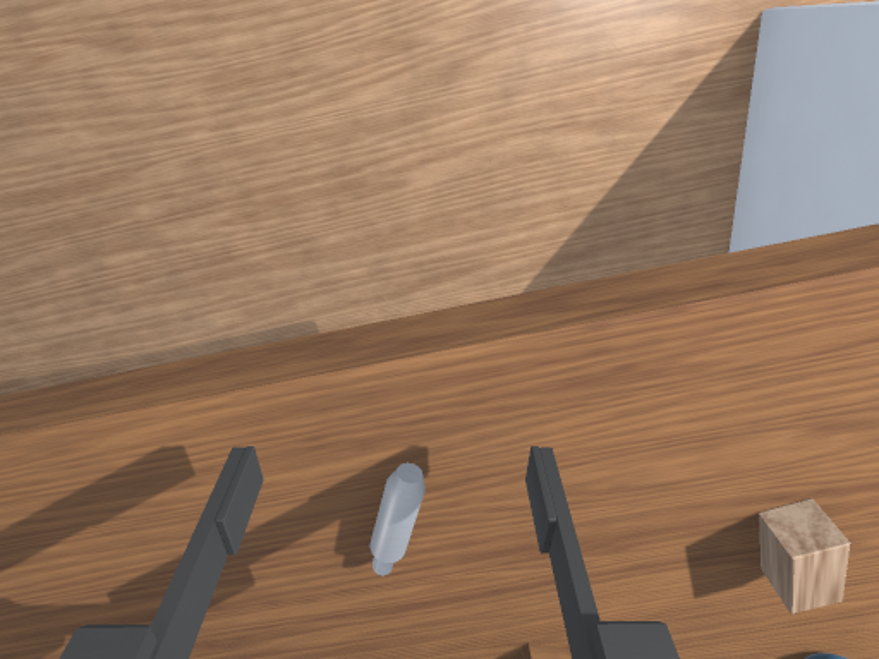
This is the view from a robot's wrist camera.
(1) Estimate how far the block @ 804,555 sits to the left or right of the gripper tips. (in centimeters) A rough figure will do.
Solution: Right: 15 centimeters
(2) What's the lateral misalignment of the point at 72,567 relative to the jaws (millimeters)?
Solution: Left: 133 millimeters
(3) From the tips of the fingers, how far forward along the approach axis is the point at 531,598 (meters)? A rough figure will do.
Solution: 0.02 meters
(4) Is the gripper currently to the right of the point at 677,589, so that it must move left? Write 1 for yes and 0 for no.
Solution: 0
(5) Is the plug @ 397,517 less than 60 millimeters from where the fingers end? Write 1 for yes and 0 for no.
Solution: 1
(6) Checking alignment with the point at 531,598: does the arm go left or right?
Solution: Right
